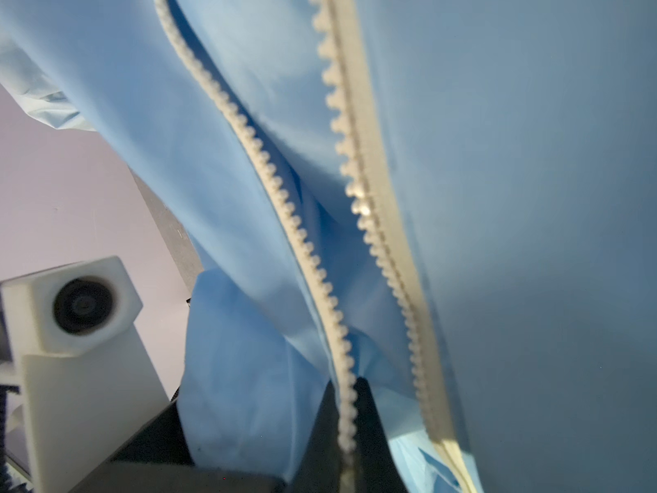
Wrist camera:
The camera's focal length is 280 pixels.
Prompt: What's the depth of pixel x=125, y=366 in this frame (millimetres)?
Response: Roughly 134 mm.

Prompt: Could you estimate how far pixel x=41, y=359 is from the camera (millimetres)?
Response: Roughly 109 mm.

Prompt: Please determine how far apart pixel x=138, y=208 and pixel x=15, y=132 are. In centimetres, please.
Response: Roughly 19.5 cm.

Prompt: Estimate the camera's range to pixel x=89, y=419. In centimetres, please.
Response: Roughly 12.2 cm.

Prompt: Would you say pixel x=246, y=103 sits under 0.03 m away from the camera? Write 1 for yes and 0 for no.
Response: 0

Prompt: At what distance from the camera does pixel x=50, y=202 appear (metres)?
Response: Roughly 0.524 m.

